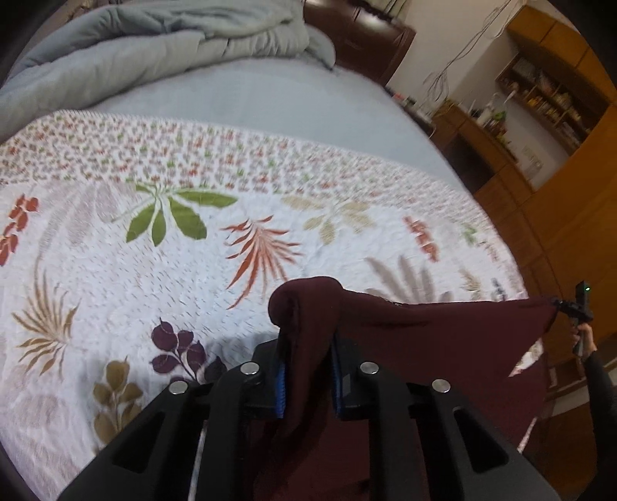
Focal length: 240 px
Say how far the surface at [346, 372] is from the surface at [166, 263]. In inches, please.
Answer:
about 7.4 in
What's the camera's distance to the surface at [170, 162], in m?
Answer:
about 0.254 m
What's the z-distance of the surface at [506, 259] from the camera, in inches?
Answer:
about 21.0 in
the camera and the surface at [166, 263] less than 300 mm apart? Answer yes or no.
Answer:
yes
